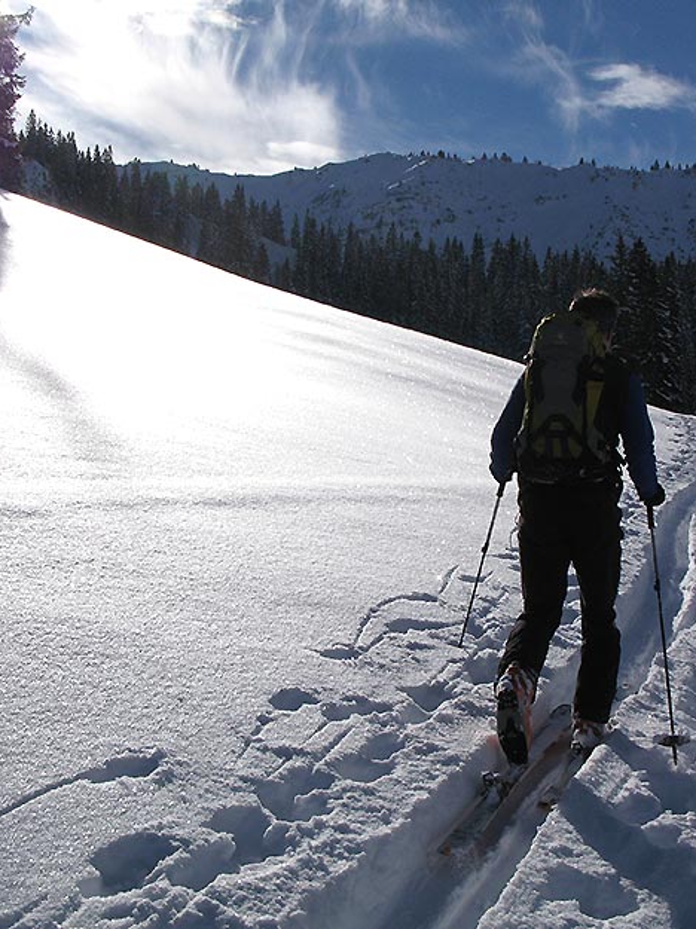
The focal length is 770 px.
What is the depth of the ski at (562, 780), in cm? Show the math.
Endpoints: (581, 748), (546, 810)
Physical span ≈ 35.9 cm
Span in pixels = √((581 - 546)² + (810 - 748)²) = 71 px
Depth = focal length · physical span / span in pixels = 770 · 35.9 / 71 = 389.3 cm
